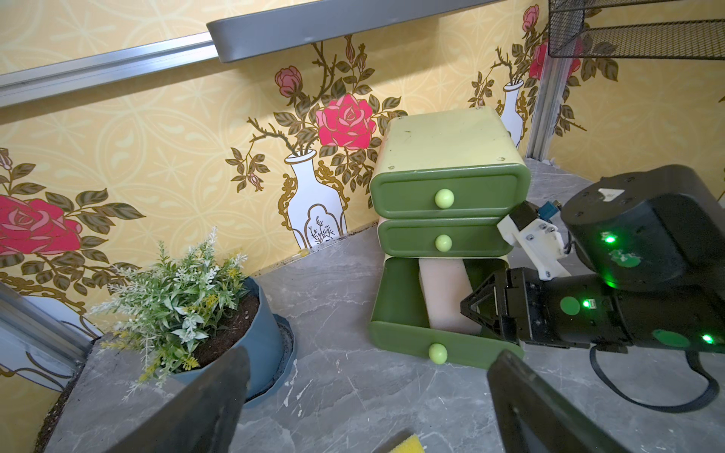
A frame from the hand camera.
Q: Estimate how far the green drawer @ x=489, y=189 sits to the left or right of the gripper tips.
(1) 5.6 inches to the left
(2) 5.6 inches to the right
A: 2
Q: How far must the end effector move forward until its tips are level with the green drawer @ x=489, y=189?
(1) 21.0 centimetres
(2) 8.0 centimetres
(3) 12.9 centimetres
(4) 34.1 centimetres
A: 1
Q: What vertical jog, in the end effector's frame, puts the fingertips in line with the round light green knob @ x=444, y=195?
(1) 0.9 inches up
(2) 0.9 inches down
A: 2
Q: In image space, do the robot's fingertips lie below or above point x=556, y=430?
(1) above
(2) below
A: 1
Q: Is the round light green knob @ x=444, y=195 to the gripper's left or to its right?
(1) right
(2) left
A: 1
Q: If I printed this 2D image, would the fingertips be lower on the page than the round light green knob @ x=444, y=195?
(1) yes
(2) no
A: 1
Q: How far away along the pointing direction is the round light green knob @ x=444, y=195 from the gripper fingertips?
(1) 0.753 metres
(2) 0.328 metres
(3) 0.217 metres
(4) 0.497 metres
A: 3
